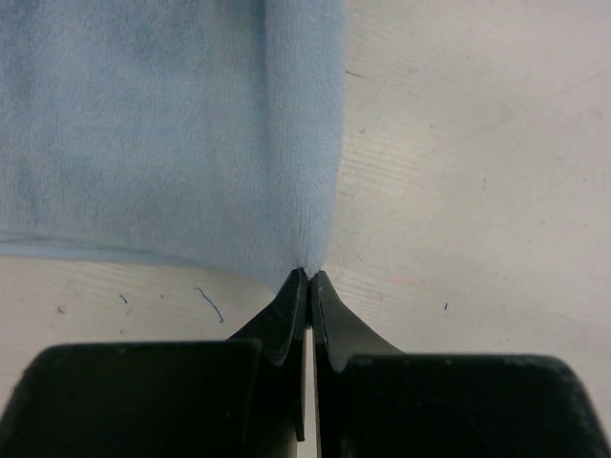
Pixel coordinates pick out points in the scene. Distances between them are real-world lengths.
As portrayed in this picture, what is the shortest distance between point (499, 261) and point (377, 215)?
0.082m

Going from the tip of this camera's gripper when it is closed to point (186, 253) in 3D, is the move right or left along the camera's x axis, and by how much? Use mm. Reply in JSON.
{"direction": "left", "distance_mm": 64}

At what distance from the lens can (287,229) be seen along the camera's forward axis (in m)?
0.166

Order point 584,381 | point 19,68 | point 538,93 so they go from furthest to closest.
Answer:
point 584,381 > point 538,93 > point 19,68

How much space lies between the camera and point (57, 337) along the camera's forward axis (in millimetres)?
193

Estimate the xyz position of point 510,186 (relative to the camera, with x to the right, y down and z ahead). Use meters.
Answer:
(0.115, -0.028, 0.218)

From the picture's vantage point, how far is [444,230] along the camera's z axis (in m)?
0.216

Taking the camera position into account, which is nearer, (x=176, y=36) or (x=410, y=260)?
(x=176, y=36)

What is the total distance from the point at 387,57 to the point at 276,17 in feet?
0.237

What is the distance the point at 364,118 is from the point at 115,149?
0.418 feet

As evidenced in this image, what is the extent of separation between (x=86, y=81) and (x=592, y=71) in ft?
0.903

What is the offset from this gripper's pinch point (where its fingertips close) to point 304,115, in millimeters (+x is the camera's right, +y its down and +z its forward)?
(-2, -67, 7)

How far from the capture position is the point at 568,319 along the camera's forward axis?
0.235 metres

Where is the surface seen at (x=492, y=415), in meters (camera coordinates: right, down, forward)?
(0.015, 0.015, 0.030)

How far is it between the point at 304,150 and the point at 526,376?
13.5 centimetres

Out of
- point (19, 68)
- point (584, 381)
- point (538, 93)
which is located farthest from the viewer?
point (584, 381)

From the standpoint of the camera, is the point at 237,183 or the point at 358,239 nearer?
the point at 237,183

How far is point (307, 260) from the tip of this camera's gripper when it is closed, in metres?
0.012

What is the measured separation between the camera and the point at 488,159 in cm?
21.4

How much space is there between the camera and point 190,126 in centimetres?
18.3

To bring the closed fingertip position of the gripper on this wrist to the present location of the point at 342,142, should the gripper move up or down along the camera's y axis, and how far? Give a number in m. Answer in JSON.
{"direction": "up", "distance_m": 0.066}

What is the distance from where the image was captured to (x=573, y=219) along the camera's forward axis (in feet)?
0.744

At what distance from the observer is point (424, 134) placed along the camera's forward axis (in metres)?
0.207

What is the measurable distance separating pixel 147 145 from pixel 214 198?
0.042 meters

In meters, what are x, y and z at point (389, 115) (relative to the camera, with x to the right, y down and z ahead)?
(0.041, -0.065, 0.203)

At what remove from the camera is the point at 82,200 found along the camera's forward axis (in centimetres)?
18.3

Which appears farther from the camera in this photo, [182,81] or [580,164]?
[580,164]
